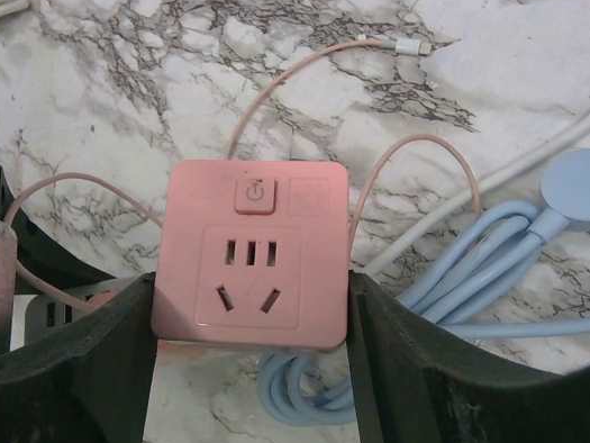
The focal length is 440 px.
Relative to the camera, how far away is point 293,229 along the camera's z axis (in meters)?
0.135

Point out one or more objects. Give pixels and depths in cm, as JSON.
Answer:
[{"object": "pink plug", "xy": [252, 218], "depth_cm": 13.6}]

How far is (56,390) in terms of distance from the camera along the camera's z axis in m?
0.072

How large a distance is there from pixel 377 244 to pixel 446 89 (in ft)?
0.333

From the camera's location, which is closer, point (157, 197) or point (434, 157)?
point (434, 157)

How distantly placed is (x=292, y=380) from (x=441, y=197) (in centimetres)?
13.4

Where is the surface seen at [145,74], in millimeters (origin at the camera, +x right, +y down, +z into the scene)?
(-112, -110, 326)

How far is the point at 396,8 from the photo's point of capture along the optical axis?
283 mm

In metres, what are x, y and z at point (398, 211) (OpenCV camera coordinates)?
(0.061, -0.006, 0.262)

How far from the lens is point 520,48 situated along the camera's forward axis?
0.849 feet

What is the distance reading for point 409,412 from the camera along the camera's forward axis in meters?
0.084

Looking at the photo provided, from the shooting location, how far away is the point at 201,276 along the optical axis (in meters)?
0.132

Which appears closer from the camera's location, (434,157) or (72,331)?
(72,331)

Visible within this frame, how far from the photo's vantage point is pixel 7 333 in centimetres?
9.9

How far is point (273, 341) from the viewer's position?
0.412 ft

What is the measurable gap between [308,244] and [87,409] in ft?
0.241

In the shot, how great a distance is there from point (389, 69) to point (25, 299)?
11.57 inches

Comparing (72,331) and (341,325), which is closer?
(72,331)
